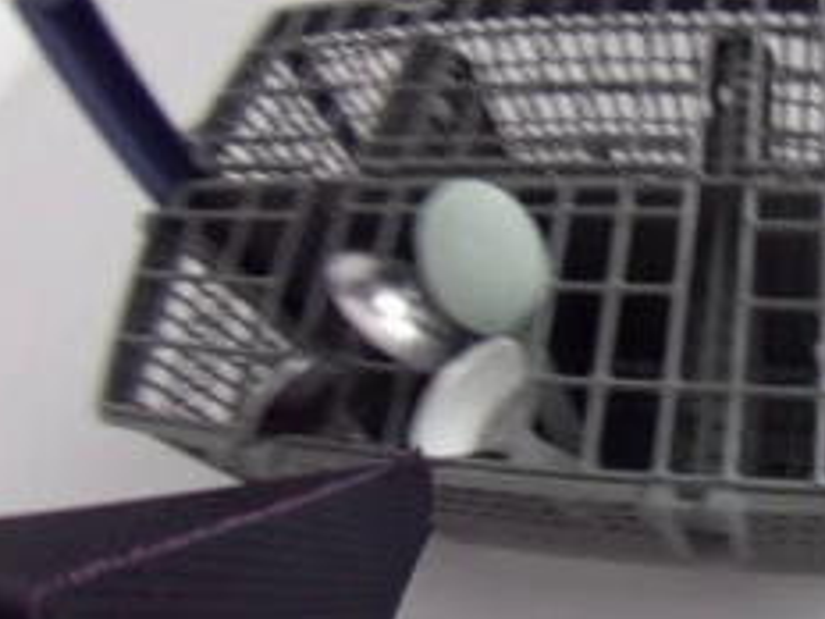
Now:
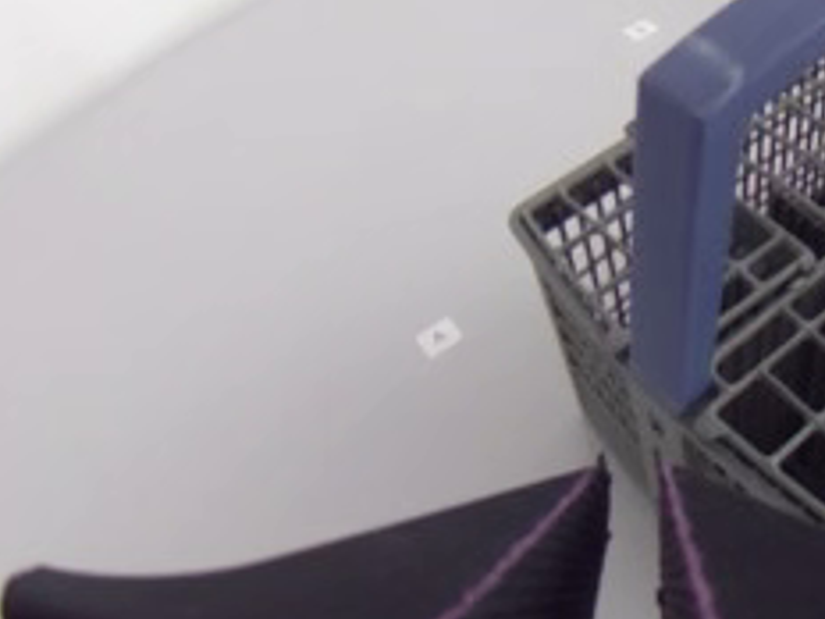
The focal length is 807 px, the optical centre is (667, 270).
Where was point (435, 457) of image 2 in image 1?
hidden
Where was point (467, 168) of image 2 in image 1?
hidden
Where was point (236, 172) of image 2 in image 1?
[19, 274]
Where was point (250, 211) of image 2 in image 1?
[35, 313]
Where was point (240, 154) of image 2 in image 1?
[20, 254]
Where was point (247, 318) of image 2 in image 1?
[47, 426]
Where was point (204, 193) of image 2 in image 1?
out of view
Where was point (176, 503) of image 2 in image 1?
out of view
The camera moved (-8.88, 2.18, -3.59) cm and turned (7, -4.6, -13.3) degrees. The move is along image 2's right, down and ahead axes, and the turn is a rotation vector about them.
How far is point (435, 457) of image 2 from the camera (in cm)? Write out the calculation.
Match in image 1: hidden, so can't triangulate
Estimated depth ≈ 31.4 cm
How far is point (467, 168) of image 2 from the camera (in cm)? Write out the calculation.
Match in image 1: hidden, so can't triangulate
Estimated depth ≈ 41.3 cm
